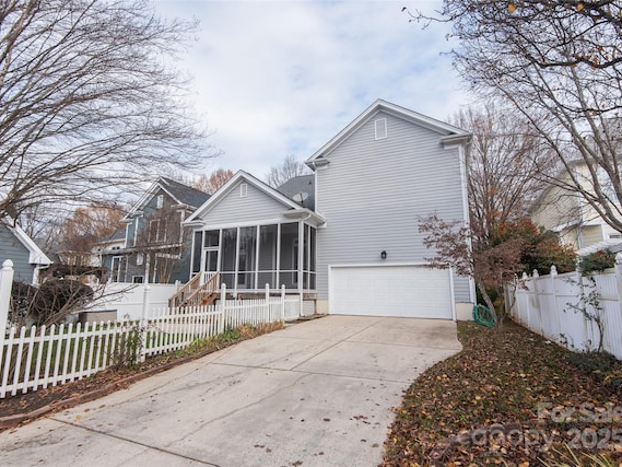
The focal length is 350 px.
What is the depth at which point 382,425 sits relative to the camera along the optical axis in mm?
3979

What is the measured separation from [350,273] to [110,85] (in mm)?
10936

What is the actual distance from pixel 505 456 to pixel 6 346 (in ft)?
20.8

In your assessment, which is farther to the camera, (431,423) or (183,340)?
(183,340)

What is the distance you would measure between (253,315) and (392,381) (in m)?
5.65

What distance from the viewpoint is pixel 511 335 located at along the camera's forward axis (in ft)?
29.8

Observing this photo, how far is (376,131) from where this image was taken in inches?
595

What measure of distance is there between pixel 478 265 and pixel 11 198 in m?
9.69

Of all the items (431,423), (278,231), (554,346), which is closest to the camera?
(431,423)

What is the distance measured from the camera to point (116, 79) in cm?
582

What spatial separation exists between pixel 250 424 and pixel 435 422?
207cm

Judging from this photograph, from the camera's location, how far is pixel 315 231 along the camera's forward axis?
1537 centimetres

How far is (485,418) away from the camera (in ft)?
12.8

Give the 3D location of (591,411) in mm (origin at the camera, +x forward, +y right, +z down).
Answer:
(3808, 2944, 1870)

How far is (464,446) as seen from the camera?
3.34 meters

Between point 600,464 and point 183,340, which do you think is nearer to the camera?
point 600,464

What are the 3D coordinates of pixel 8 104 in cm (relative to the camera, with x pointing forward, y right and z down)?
(502, -441, -188)

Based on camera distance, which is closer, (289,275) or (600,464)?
(600,464)

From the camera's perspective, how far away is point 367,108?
15142 millimetres

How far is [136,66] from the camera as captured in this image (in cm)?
589

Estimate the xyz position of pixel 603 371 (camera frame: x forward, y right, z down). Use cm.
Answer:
(489, 394, 185)

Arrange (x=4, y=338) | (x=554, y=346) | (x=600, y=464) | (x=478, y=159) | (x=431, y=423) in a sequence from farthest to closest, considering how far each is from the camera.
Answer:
(x=478, y=159), (x=554, y=346), (x=4, y=338), (x=431, y=423), (x=600, y=464)

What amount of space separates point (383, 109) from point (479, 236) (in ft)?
21.6
